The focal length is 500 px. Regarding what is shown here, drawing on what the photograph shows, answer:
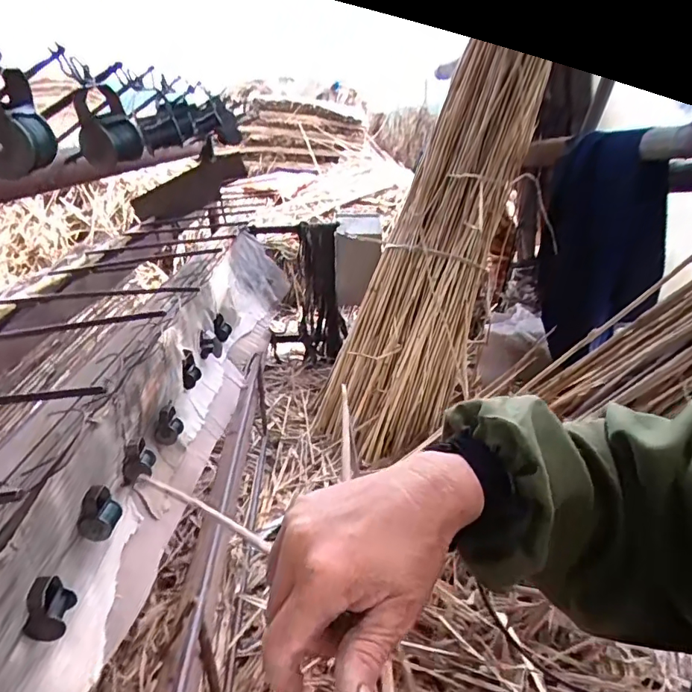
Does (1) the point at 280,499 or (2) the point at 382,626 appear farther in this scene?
(1) the point at 280,499

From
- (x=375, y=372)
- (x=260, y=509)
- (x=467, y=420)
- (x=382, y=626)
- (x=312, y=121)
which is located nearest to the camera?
(x=382, y=626)

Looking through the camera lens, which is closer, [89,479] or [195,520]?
[89,479]

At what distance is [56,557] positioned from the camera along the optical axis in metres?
0.653

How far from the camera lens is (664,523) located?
0.301 meters

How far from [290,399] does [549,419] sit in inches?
72.73

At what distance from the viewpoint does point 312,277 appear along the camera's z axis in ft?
6.940

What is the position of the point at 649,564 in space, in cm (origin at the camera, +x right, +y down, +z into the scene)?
(19.0, 13.7, 31.2)

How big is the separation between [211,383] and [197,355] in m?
0.095

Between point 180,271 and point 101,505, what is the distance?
2.028ft

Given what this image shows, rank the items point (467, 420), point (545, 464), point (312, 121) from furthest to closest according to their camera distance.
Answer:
1. point (312, 121)
2. point (467, 420)
3. point (545, 464)

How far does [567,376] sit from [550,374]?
0.061m

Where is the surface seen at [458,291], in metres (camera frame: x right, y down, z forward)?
(0.431, -0.209, 1.894)

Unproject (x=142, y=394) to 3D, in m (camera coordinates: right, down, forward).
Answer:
(-0.376, 0.090, 0.915)

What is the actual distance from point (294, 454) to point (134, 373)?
0.971 m

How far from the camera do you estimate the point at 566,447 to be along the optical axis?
0.288 m

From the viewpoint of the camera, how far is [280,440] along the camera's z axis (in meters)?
1.863

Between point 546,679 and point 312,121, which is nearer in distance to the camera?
point 546,679

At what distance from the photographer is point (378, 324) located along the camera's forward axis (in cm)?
177.6

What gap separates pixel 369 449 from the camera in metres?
1.740

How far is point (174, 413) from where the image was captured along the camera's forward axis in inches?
41.30

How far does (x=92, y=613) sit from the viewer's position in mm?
711

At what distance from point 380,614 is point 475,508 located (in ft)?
0.246
